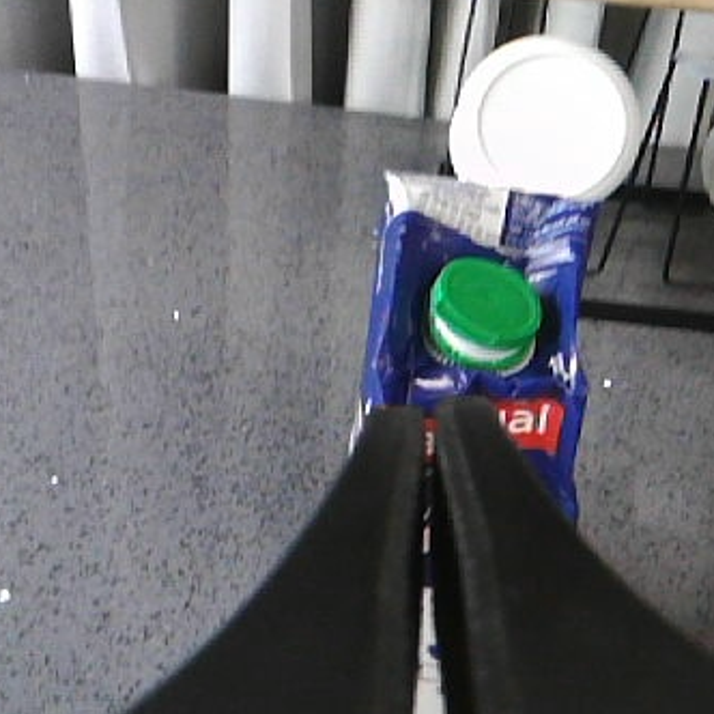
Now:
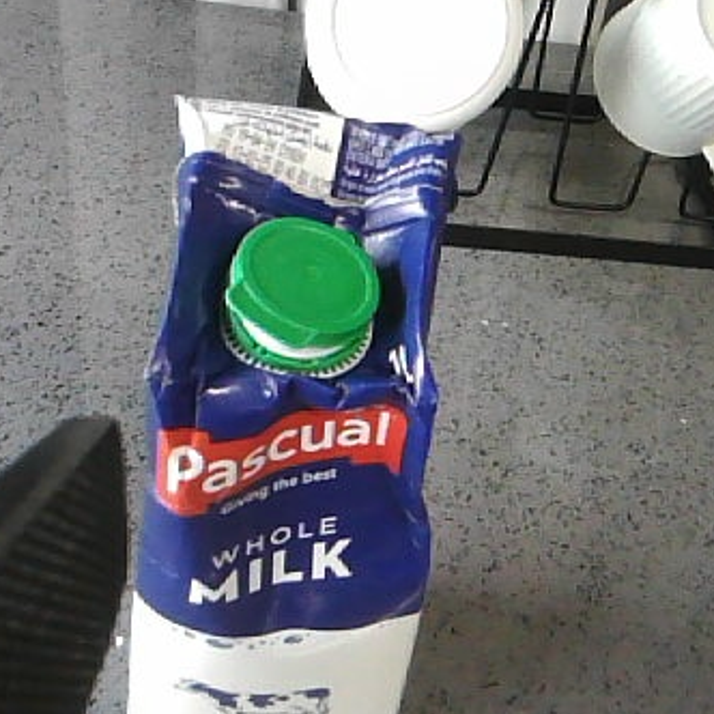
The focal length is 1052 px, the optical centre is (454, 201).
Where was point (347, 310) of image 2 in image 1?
[518, 324]
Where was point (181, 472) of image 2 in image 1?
hidden
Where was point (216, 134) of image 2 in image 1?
[416, 198]
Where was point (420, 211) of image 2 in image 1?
[570, 258]
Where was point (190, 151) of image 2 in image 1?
[398, 211]
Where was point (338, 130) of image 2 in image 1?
[504, 198]
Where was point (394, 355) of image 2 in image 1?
[553, 360]
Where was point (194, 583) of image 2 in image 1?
hidden
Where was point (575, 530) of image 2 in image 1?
[692, 562]
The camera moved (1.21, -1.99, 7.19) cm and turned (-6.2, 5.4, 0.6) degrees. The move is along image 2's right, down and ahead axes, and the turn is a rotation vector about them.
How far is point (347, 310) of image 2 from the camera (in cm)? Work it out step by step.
Same point in image 1: (518, 324)
Lens distortion: small
Corrected for the turn = (518, 324) rotated by (6.2, -5.4, -0.6) degrees = (419, 209)
Shift in y = 209 - 310 = -101 px
Pixels from centre = 209 - 201 = 8 px
Depth = (focal length · move down - pixels from centre · move ahead) / shift = (1052 · (-1.99) - 8 · 7.19) / (-101) = (-2093.48 - 57.52) / (-101) = -2151 / (-101) = 21.3 cm
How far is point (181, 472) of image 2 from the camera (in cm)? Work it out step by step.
Same point in image 1: hidden, so can't triangulate
Depth ≈ 20.5 cm
